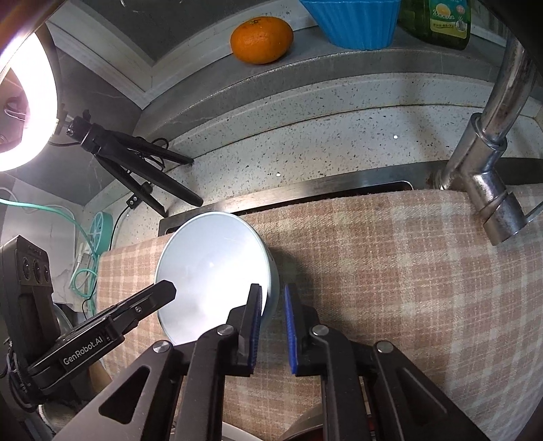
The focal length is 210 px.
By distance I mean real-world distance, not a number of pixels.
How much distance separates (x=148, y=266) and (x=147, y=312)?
0.478 feet

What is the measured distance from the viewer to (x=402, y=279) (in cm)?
14.0

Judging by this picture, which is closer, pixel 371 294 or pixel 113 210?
pixel 371 294

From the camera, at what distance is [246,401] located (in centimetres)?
15.9

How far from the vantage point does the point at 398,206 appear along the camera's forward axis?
149 millimetres

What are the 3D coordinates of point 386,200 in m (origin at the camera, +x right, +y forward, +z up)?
(0.094, 0.154, 0.029)

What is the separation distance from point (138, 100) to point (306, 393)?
0.510m

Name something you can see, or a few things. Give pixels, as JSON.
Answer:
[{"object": "ring light", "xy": [24, 102]}, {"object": "steel faucet", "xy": [489, 163]}]

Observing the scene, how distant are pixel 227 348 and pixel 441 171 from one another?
0.233 meters

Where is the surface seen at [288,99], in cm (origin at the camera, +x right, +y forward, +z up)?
(1.8, 21.1, 16.2)

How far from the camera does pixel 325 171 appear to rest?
0.222 metres

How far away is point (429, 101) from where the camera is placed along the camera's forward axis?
177 mm

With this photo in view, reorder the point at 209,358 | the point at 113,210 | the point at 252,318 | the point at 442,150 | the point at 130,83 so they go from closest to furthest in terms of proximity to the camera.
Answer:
the point at 209,358 → the point at 252,318 → the point at 442,150 → the point at 130,83 → the point at 113,210

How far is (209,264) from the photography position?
0.174m

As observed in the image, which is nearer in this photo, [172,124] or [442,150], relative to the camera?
[442,150]

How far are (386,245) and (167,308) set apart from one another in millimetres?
188

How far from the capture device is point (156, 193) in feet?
1.102

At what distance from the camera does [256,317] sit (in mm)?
89
